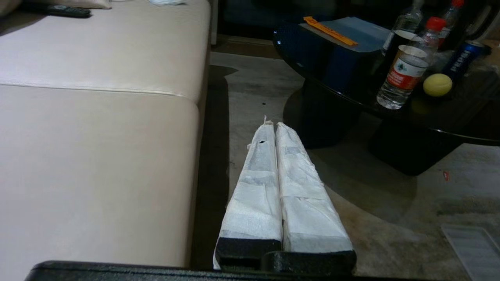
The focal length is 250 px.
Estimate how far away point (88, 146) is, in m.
0.41
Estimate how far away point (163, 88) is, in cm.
58.0
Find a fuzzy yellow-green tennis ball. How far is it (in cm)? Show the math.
Location: (438, 83)
Endpoints: (437, 73), (437, 96)
Size in pixels = 96 − 73 = 23 px
Actual size ≈ 6.4 cm
Depth = focal length × actual size / size in pixels = 250 × 6.4 / 23 = 69.6 cm
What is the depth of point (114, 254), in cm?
29.6
